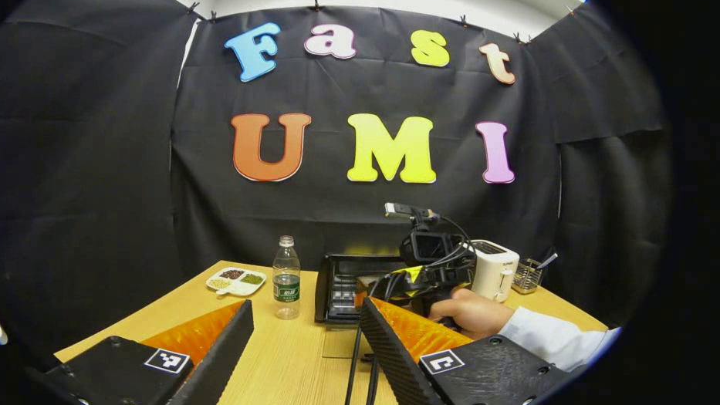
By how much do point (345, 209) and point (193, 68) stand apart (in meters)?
0.947

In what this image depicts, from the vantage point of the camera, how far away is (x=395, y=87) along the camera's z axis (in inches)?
35.46

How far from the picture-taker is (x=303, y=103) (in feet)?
2.829

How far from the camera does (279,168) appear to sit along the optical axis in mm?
859

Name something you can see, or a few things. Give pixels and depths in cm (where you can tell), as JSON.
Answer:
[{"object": "wooden table", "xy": [285, 393]}, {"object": "wire holder", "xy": [526, 275]}, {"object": "white toaster", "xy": [495, 268], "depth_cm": 50.7}, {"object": "water bottle", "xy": [285, 279]}, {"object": "oven", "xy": [338, 284]}]

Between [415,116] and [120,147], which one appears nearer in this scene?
[120,147]

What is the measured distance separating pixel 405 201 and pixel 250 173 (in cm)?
59.1

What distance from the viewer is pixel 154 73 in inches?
21.60

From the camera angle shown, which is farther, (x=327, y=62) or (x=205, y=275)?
(x=327, y=62)

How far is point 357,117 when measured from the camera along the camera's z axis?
89.1 cm

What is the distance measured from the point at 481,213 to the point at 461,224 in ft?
0.322

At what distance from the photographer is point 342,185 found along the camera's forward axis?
88.8cm

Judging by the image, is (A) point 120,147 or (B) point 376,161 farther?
(B) point 376,161

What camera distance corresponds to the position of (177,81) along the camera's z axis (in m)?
0.672

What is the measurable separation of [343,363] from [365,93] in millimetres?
969

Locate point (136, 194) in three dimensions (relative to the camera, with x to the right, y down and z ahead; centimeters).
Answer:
(-73.6, -2.8, 57.4)

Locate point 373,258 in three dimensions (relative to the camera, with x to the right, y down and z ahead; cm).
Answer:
(2.8, 11.9, 45.0)

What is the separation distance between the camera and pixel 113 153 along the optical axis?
45.8 cm
